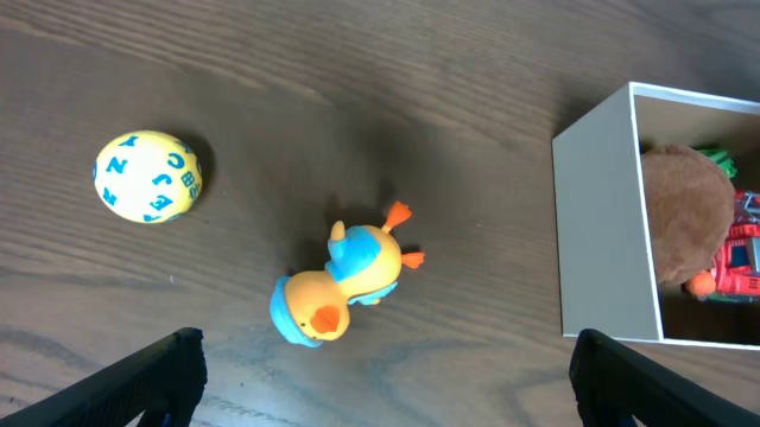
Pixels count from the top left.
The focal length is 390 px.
Prompt: If this photo were rotated 90 degrees counterclockwise, would the orange-and-yellow duck toy at <315, 295> be above or below the yellow ball?
Response: Above

Prompt: If I tell someone standing where the camera is to look left of the orange-and-yellow duck toy at <315, 295> to find the yellow ball, is that correct advice?
Response: Yes

Prompt: If the photo is revealed on screen with a downward wipe, which of the yellow ball or the orange-and-yellow duck toy at <315, 295> shows up first?
Response: The yellow ball

